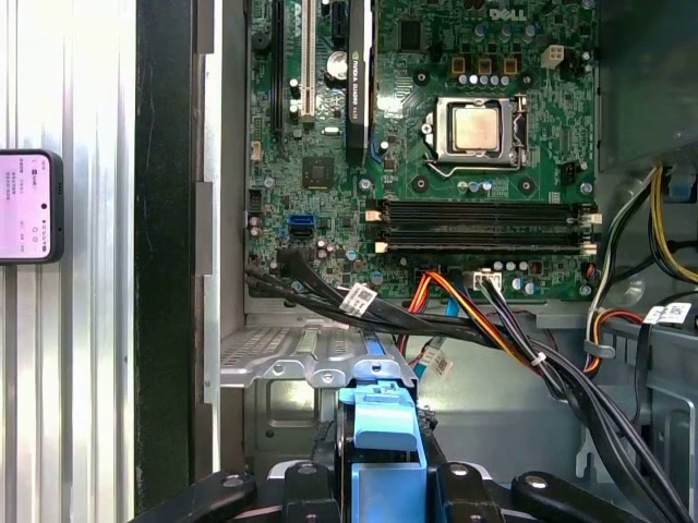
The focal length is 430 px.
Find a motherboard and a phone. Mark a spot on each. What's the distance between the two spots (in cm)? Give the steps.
Motherboard: pixel (422, 130), depth ≈ 29.8 cm
Phone: pixel (29, 171), depth ≈ 29.6 cm
Offset across the image ≈ 27.4 cm
Depth offset = 29.8 − 29.6 = 0.2 cm
Straight-line distance = √(offset across the image² + depth offset²) = √(27.4² + 0.2²) = 27.4 cm
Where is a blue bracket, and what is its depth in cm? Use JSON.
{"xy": [388, 490], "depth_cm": 11.4}
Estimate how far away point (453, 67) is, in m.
0.30
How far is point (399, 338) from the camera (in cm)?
25.0
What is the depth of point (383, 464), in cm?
11.7
